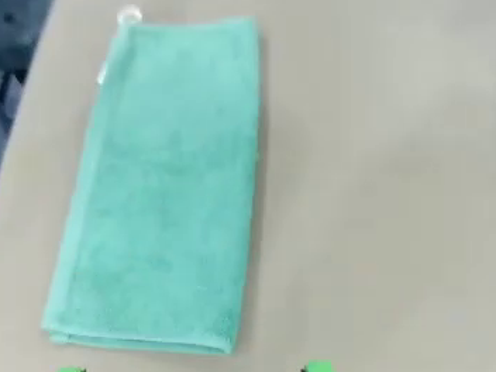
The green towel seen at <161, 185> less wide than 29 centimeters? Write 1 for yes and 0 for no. 1
